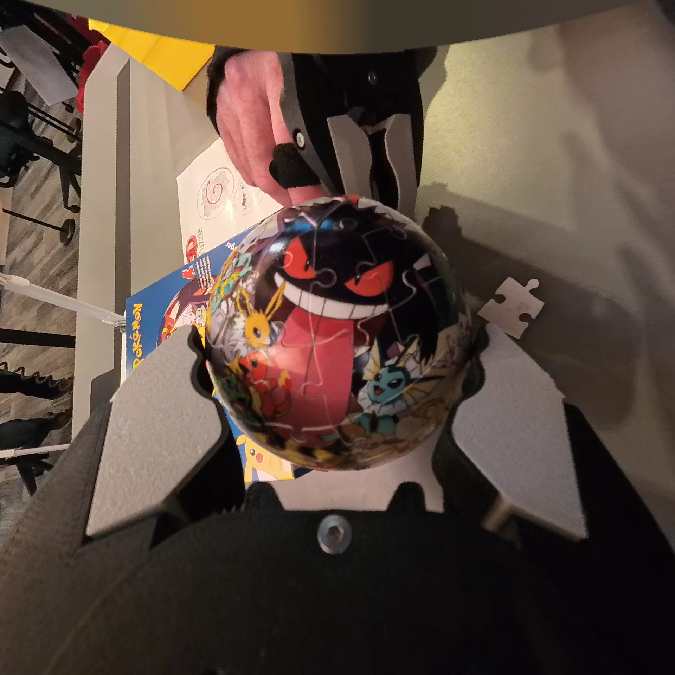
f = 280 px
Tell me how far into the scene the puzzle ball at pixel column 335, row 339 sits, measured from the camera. 8.7cm
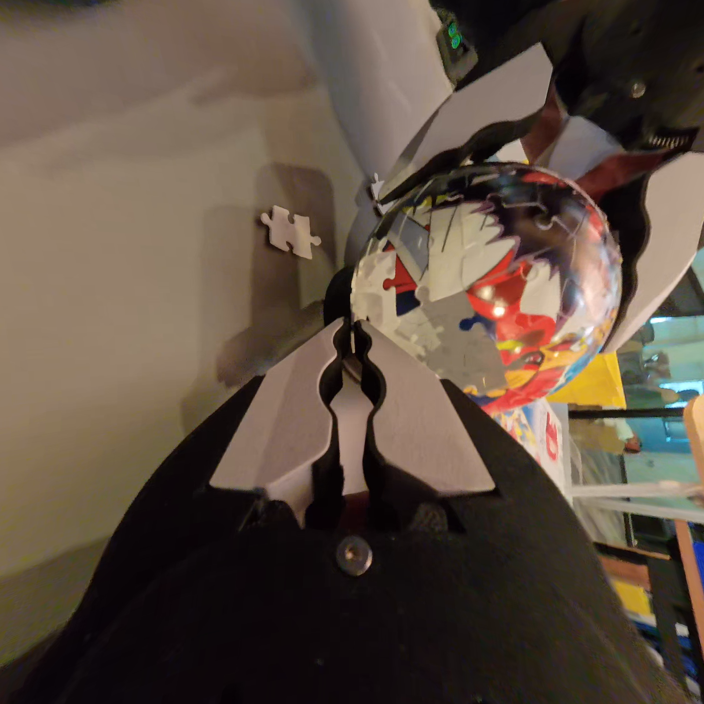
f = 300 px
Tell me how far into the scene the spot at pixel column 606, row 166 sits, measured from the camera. 15.9cm
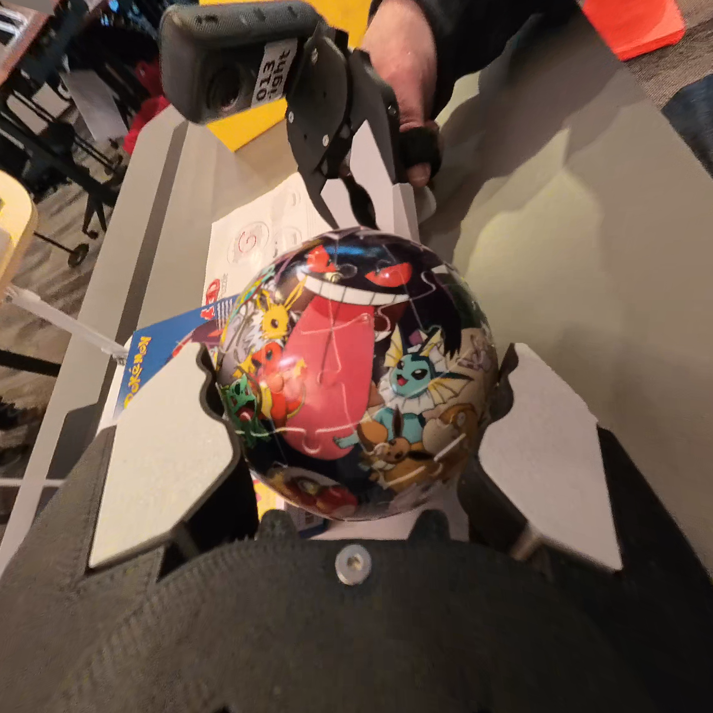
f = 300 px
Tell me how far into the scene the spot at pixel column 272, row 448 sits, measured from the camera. 9.9cm
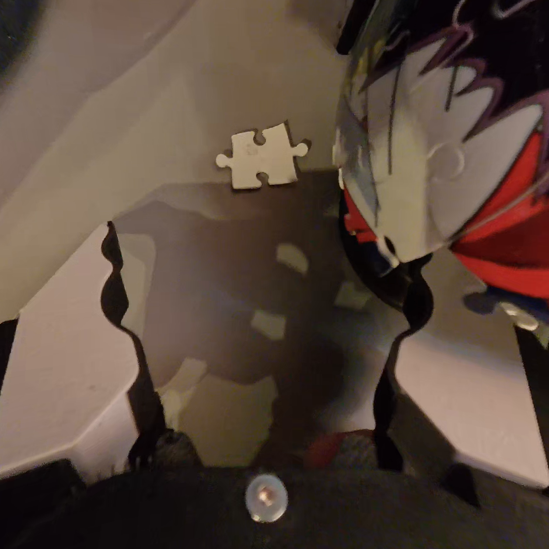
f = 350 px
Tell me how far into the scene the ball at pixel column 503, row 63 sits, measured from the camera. 5.0cm
